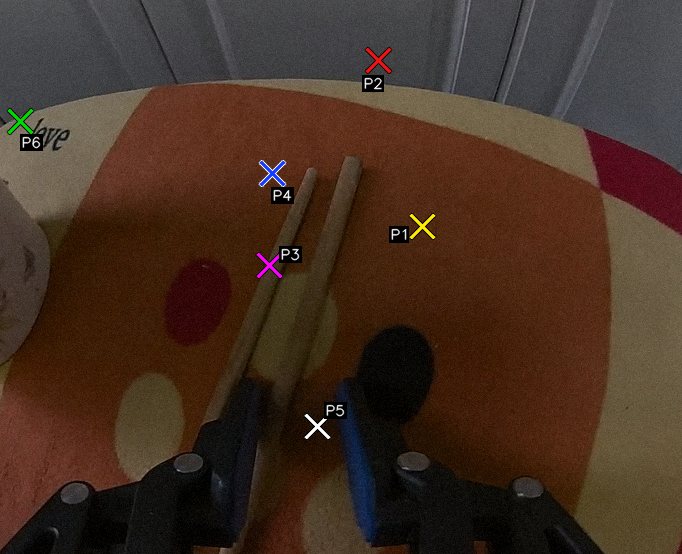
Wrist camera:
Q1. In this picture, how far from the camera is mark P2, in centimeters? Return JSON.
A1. {"result_cm": 41.4}

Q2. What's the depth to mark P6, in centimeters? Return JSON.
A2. {"result_cm": 20.6}

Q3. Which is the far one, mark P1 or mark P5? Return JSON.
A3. {"result": "mark P1"}

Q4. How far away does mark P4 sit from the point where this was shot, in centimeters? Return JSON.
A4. {"result_cm": 16.3}

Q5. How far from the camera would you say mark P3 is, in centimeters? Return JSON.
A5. {"result_cm": 14.3}

